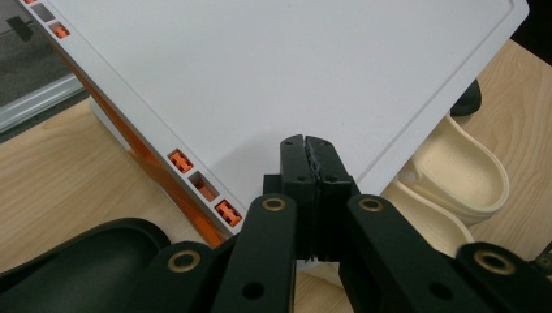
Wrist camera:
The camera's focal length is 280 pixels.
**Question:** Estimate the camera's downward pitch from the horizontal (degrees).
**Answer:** 63

